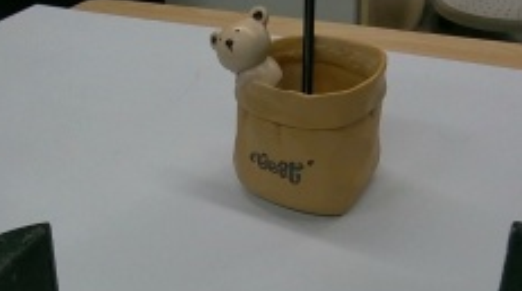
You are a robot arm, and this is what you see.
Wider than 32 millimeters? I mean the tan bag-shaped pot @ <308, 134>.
yes
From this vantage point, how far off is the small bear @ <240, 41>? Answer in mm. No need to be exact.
The camera is separated from the small bear @ <240, 41> by 233 millimeters.
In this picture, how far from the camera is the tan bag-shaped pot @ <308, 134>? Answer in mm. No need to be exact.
The tan bag-shaped pot @ <308, 134> appears at a camera distance of 240 millimeters.
